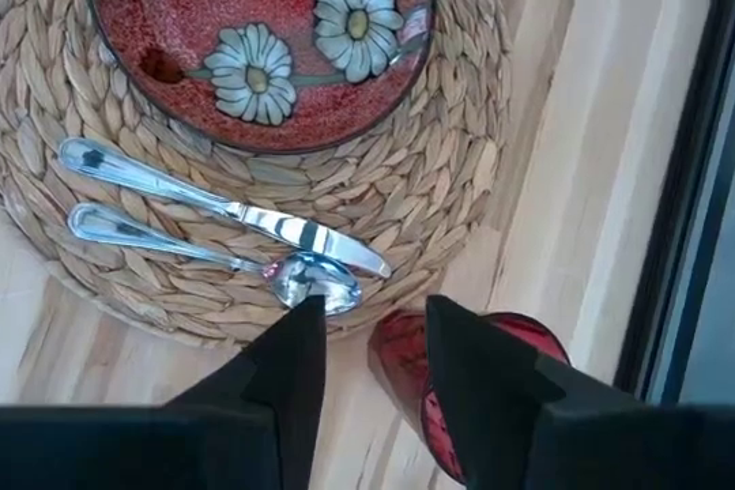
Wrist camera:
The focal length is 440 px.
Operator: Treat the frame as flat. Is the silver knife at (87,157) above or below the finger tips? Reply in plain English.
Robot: In the frame, the silver knife at (87,157) is above the finger tips.
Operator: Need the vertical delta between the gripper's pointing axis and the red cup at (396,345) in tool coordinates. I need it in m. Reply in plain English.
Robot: Move 0.09 m down.
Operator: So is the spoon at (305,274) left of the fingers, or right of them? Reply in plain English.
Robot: Easy: left.
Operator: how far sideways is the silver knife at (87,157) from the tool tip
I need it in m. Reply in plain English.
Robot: From here, 0.16 m to the left.
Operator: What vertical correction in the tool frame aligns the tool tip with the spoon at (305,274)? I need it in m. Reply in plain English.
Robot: It's 0.05 m down.
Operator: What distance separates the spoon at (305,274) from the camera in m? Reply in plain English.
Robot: The depth is 0.27 m.
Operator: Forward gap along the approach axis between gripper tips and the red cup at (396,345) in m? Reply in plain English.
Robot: 0.13 m forward.
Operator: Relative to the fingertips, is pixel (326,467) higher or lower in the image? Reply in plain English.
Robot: Pixel (326,467) is lower in the image.
